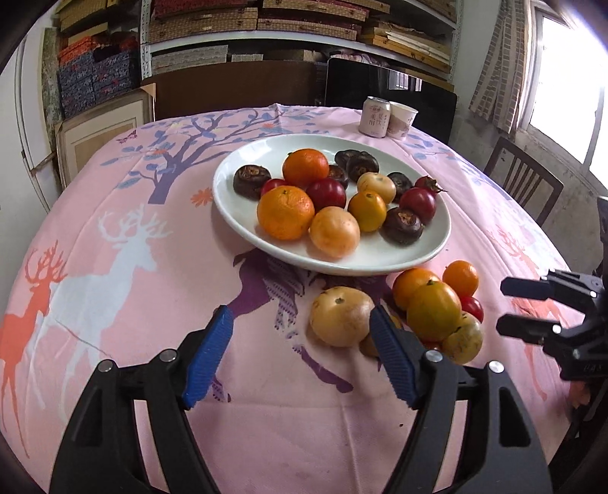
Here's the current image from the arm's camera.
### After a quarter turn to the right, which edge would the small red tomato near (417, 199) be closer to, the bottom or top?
Bottom

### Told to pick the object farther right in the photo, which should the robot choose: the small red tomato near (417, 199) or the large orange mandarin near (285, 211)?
The small red tomato

